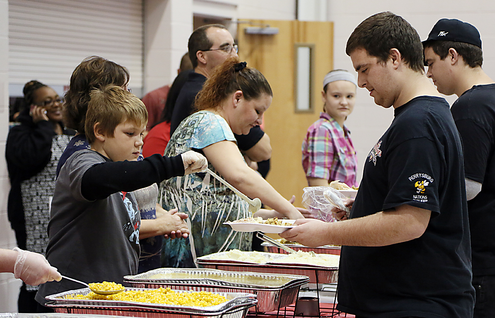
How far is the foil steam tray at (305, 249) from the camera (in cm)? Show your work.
Opposite edges: (264, 247), (340, 250)
Real size across the view ~ 25.2 cm
Apparent size = sqrt((340 - 264)**2 + (250 - 247)**2) = 76 px
Focal length ~ 1390 px
Depth = focal length * real size / apparent size = 1390 * 25.2 / 76 = 460.9 cm
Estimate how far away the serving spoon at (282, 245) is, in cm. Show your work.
Opposite edges: (255, 235), (314, 256)
Real size across the view ~ 19.5 cm
Apparent size = sqrt((314 - 255)**2 + (256 - 235)**2) = 63 px
Depth = focal length * real size / apparent size = 1390 * 19.5 / 63 = 430.2 cm
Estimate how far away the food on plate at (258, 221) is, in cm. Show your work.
Opposite edges: (235, 220), (292, 223)
Real size across the view ~ 17.2 cm
Apparent size = sqrt((292 - 235)**2 + (223 - 220)**2) = 57 px
Depth = focal length * real size / apparent size = 1390 * 17.2 / 57 = 419.4 cm
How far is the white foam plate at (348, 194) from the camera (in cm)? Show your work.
Opposite edges: (338, 190), (356, 194)
Real size across the view ~ 6.3 cm
Apparent size = sqrt((356 - 338)**2 + (194 - 190)**2) = 18 px
Depth = focal length * real size / apparent size = 1390 * 6.3 / 18 = 486.5 cm
